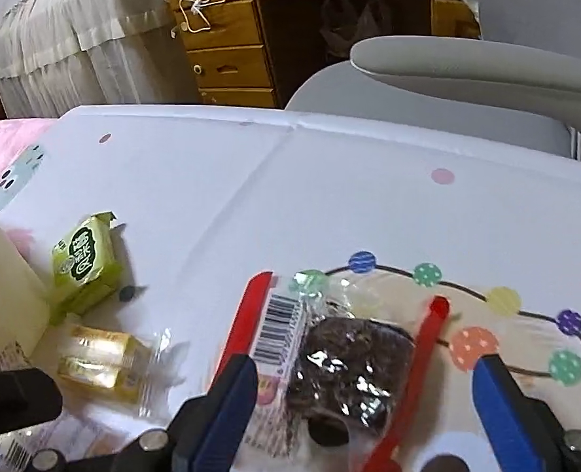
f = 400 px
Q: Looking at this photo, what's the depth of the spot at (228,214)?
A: approx. 8.8 inches
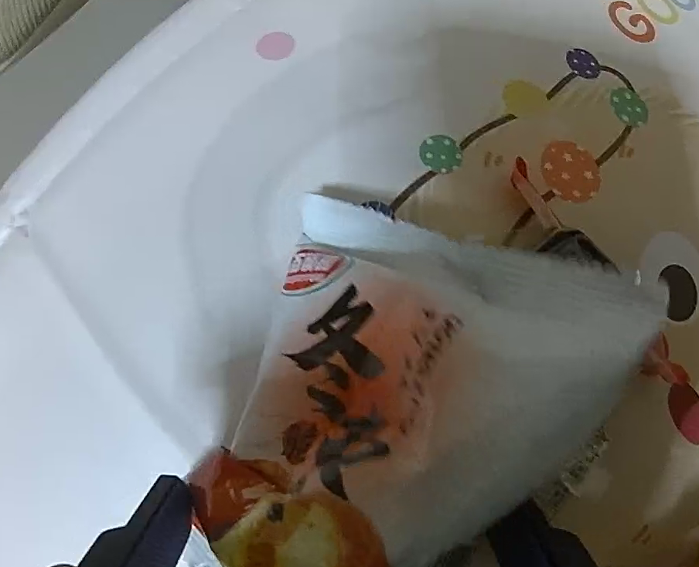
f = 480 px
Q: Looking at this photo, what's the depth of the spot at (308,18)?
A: approx. 5.8 inches
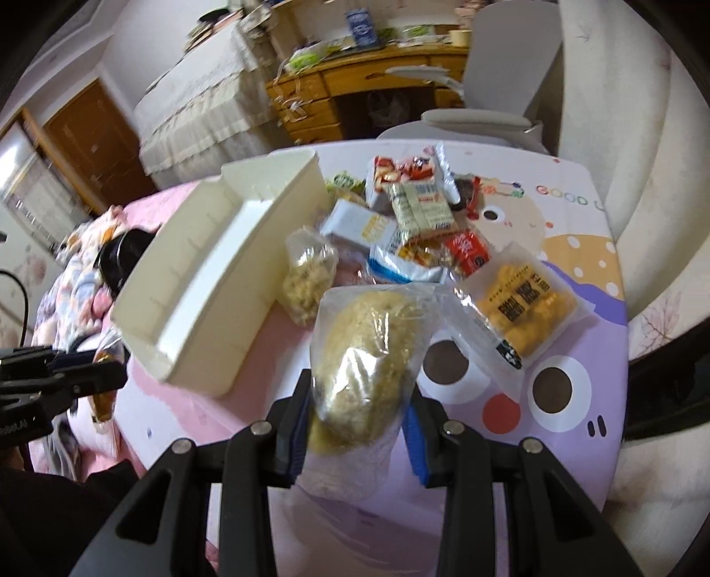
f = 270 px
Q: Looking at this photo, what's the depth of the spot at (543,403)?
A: approx. 6.9 inches
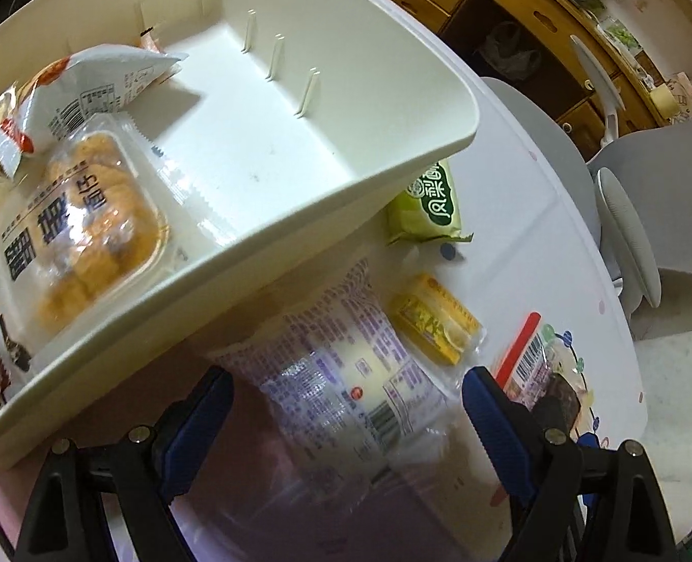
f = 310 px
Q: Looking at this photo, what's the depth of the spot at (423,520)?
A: approx. 5.1 inches
